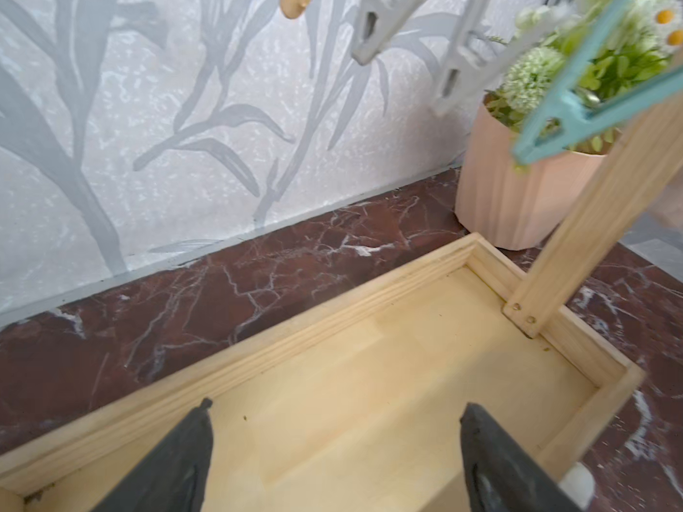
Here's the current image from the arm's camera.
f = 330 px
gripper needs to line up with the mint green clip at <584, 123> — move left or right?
right
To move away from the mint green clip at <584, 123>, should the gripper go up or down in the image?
down
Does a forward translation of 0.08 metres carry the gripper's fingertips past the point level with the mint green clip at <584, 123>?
yes
